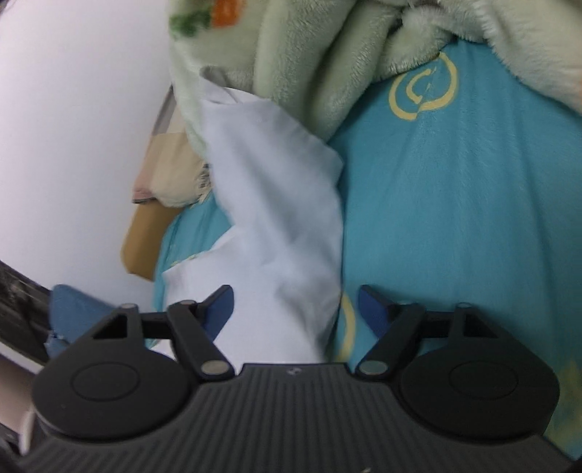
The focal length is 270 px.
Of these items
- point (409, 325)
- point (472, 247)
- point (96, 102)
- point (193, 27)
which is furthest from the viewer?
point (96, 102)

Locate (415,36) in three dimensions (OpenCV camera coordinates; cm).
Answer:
(9.7, -15.3, 16.3)

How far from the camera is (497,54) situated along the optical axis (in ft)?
0.334

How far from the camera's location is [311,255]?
0.193 metres

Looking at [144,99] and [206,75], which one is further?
[144,99]

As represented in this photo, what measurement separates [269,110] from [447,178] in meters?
0.141

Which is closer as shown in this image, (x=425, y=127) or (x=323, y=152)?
(x=425, y=127)

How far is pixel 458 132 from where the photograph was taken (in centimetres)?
13.4

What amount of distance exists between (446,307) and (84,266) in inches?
56.60

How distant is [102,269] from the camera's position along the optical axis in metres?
1.057

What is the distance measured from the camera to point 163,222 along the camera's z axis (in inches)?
36.74

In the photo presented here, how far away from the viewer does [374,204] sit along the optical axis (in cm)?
17.8

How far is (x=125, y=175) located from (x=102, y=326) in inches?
44.65

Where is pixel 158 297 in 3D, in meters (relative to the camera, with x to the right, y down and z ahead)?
(-0.381, 0.199, 0.666)

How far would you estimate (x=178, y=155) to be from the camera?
0.744m

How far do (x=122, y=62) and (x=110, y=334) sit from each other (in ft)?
3.927

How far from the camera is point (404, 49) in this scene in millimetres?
178

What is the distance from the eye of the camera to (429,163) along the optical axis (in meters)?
0.148

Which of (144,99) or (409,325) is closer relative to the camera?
(409,325)

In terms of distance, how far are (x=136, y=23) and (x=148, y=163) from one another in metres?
0.650

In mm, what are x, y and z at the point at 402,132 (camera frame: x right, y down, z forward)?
(78, -68, 177)

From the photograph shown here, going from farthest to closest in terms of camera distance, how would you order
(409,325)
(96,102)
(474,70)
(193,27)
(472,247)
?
1. (96,102)
2. (193,27)
3. (474,70)
4. (472,247)
5. (409,325)

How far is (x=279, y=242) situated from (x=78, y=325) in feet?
4.980
